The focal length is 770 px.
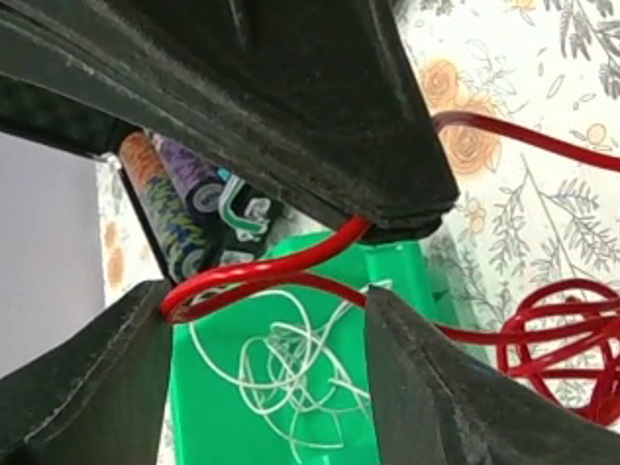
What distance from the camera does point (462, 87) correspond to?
0.424 metres

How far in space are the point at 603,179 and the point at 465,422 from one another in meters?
0.294

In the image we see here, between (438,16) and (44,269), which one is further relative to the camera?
(44,269)

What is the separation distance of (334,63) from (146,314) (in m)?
0.049

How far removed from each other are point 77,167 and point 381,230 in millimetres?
783

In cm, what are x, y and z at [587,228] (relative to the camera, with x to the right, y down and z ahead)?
(12.5, -0.2, 35.3)

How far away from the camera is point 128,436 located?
0.099m

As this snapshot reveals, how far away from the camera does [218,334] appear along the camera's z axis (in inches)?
18.92

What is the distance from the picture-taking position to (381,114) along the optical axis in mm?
114

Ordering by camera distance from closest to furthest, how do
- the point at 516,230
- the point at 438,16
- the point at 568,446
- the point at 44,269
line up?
the point at 568,446 → the point at 516,230 → the point at 438,16 → the point at 44,269

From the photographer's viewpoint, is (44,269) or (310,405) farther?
(44,269)

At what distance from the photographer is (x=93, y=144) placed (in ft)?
2.270

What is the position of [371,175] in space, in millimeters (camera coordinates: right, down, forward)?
(9, -8, 109)

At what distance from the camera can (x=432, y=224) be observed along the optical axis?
11.6 centimetres

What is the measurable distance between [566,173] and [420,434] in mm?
299

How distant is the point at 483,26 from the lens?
16.42 inches

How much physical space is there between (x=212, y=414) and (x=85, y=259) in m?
0.374

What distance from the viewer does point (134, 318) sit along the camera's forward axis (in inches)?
4.63

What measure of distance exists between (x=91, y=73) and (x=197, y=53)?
2.2 cm

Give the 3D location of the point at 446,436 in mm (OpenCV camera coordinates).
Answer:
(14, 21, 80)

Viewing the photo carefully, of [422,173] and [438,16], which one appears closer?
[422,173]

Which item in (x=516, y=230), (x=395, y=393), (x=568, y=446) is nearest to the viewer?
(x=568, y=446)

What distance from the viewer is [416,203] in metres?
0.110
